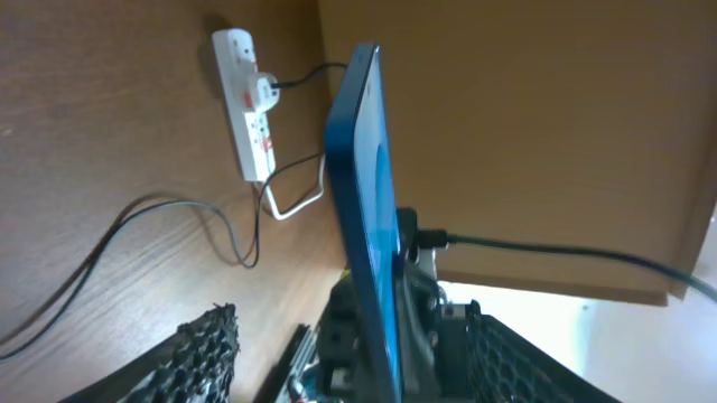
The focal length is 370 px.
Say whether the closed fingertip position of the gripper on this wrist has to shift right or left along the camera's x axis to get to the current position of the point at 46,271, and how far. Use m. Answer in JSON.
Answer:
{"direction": "left", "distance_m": 0.245}

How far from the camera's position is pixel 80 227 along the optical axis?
30.7cm

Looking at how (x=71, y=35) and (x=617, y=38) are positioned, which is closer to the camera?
(x=71, y=35)

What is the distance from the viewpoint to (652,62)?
2.174ft

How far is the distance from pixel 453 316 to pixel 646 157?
0.733 metres

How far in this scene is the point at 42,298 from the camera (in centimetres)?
28.0

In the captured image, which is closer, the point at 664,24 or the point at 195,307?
the point at 195,307

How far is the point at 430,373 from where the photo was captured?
0.185 metres

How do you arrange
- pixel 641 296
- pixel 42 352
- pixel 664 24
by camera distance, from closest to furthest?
pixel 42 352 → pixel 664 24 → pixel 641 296

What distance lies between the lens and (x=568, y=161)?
2.531 feet

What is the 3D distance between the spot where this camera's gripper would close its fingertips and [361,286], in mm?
19

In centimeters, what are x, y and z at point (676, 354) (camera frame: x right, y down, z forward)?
(217.9, 104.2, 247.9)

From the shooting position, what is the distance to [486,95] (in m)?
0.774

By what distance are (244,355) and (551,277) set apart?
738 millimetres

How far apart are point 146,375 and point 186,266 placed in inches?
15.93

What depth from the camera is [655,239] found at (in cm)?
77.7

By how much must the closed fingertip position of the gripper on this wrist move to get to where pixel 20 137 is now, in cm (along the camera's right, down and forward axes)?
(-24.9, -8.2, 17.1)

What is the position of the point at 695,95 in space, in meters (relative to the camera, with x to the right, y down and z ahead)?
(0.615, -0.197, 0.660)

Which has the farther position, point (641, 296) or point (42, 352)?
point (641, 296)

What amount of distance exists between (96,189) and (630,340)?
3.262 m

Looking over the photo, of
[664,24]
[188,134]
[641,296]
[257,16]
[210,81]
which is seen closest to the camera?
[188,134]

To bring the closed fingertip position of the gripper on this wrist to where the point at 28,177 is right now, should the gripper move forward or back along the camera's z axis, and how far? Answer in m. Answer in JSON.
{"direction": "forward", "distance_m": 0.175}

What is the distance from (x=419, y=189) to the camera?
91.0 centimetres

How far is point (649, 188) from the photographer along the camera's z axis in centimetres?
74.1

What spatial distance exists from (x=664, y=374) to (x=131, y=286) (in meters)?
3.435

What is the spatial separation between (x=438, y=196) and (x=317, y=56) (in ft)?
1.419

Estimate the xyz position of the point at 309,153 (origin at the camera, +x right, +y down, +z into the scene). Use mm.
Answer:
(-104, -103, 763)
